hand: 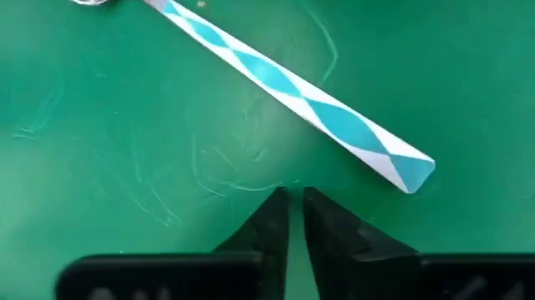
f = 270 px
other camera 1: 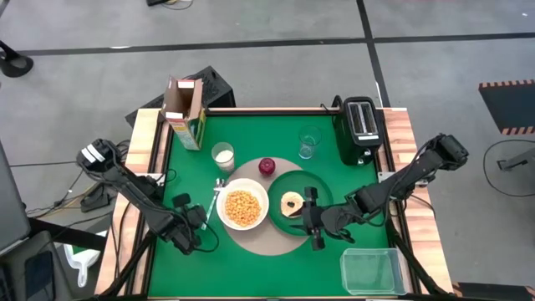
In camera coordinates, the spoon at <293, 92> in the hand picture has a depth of 11.1 cm.
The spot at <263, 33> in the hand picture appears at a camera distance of 11.4 cm.
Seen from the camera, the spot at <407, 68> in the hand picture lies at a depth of 10.4 cm.
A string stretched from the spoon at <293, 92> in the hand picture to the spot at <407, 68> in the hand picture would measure 4.5 cm.
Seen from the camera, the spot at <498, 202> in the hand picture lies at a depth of 10.0 cm.
